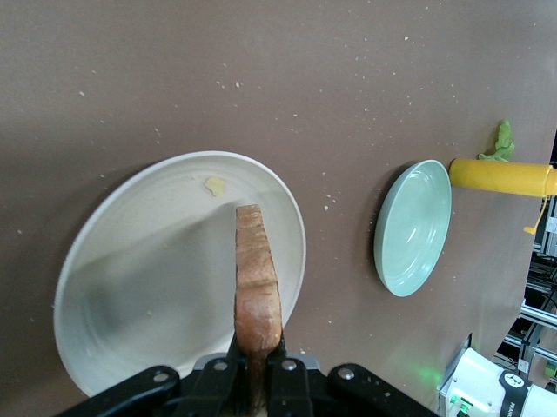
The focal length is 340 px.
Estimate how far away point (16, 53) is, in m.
0.17
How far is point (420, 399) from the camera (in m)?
0.71
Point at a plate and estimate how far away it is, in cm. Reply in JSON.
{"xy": [414, 215], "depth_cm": 50.1}
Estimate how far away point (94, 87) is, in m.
0.20
